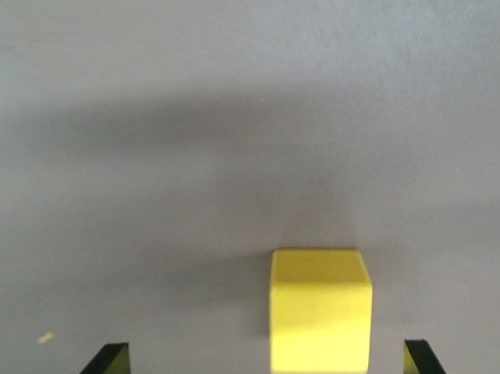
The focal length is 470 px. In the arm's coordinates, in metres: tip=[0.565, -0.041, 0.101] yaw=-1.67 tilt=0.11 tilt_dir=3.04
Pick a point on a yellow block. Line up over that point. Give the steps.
Yellow block: at (320, 299)
Where the gripper would land: (277, 241)
Offset right in the picture ≈ 0.022 m
Offset up in the picture ≈ -0.013 m
Picture right, in the arm's axes = (cos(yaw), sin(yaw)) = (cos(-1.67), sin(-1.67)) = (-0.099, -0.995)
Picture up, in the arm's axes = (-sin(yaw), cos(yaw)) = (0.995, -0.099)
Move = offset right × picture right + offset up × picture up = 0.022 × (-0.099, -0.995) + (-0.013) × (0.995, -0.099) = (-0.015, -0.021) m
Target = tip + move = (0.565, -0.041) + (-0.015, -0.021) = (0.550, -0.062) m
Length of the move = √((-0.015)² + (-0.021)²) = 0.026 m
Lined up already (within 0.02 m)? 0.026 ≥ 0.02, so no
